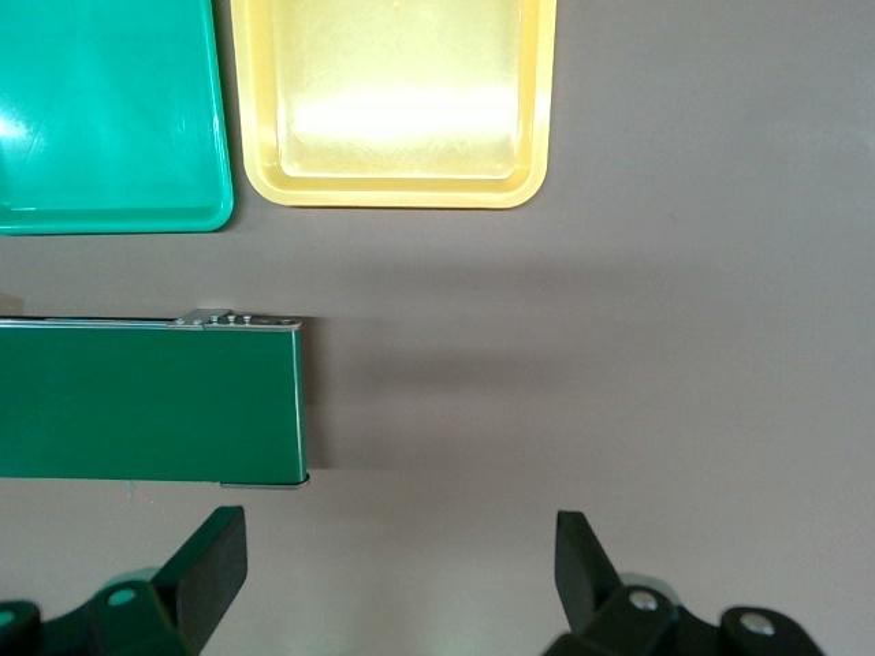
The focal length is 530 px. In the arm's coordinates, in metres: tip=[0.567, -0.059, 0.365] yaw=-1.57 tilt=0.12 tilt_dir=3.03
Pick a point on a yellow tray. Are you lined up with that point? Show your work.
Yellow tray: pixel (380, 103)
Going straight down, the gripper lands at: (430, 303)
Gap right in the image ≈ -0.042 m
Gap up in the image ≈ 0.184 m
Image right, in the arm's axes = (cos(yaw), sin(yaw)) = (cos(-1.57), sin(-1.57)) = (0.001, -1.000)
Image up, in the arm's axes = (-sin(yaw), cos(yaw)) = (1.000, 0.001)
Move = gap right × image right + gap up × image up = -0.042 × (0.001, -1.000) + 0.184 × (1.000, 0.001) = (0.184, 0.042) m
New position = tip + move = (0.567, -0.059) + (0.184, 0.042) = (0.751, -0.017) m
Length of the move = √(0.184² + 0.042²) = 0.189 m
Lined up (within 0.02 m)? 0.189 ≥ 0.02, so no
